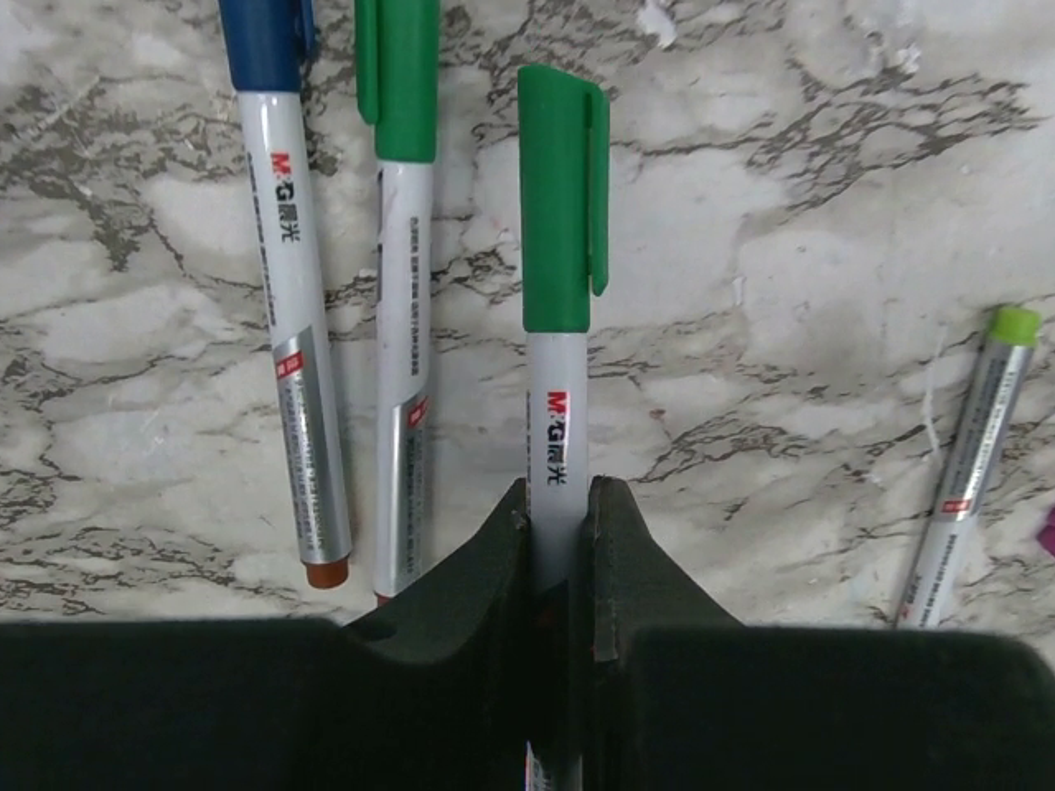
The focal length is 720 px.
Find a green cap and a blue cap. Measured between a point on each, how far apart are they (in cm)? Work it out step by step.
Green cap: at (404, 91), depth ≈ 12.2 cm
Blue cap: at (264, 65), depth ≈ 11.6 cm
Difference across the image ≈ 2.1 cm
Depth difference = 12.2 − 11.6 = 0.6 cm
Total distance = √(difference across the image² + depth difference²) = √(2.1² + 0.6²) = 2.2 cm
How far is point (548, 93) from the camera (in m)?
0.108
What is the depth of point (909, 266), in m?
0.168
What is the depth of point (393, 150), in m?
0.126
